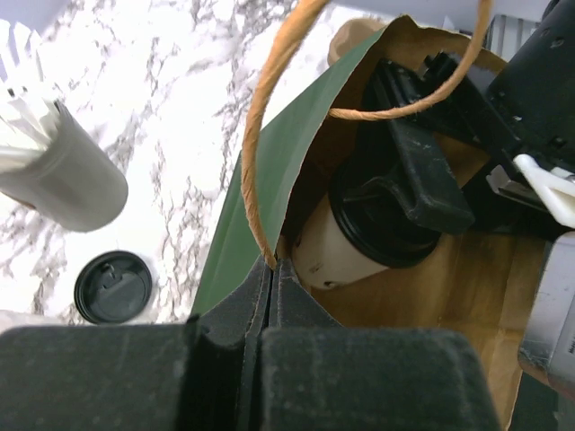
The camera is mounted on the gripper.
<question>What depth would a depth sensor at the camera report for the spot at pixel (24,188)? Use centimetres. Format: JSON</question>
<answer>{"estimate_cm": 35.5}</answer>
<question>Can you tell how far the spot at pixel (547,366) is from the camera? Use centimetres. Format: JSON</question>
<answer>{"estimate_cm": 8.9}</answer>
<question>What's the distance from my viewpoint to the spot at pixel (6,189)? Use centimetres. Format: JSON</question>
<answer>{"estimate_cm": 35.4}</answer>
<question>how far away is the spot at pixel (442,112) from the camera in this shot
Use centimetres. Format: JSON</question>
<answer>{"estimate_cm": 15.5}</answer>
